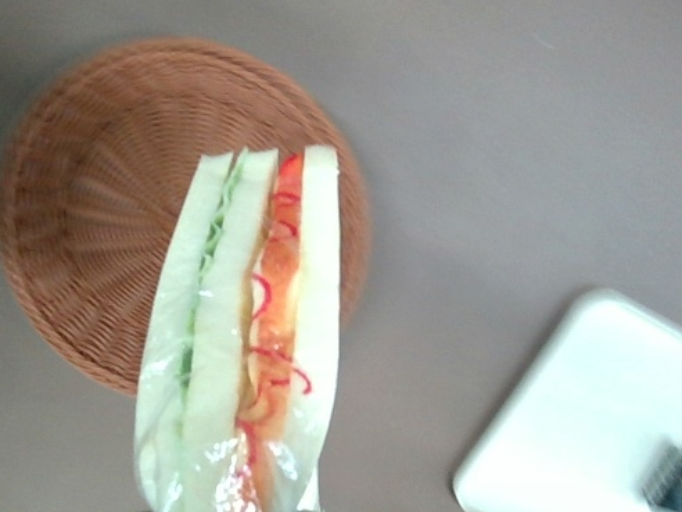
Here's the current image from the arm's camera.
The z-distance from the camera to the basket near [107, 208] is 17.0 in.
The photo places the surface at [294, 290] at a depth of 5.0 in.
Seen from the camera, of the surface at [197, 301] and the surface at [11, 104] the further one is the surface at [11, 104].
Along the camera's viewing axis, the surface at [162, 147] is 16.7 in out.
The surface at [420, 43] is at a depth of 17.6 in.
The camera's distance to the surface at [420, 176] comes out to 18.6 in.
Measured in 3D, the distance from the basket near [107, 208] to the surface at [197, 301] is 13.7 in.
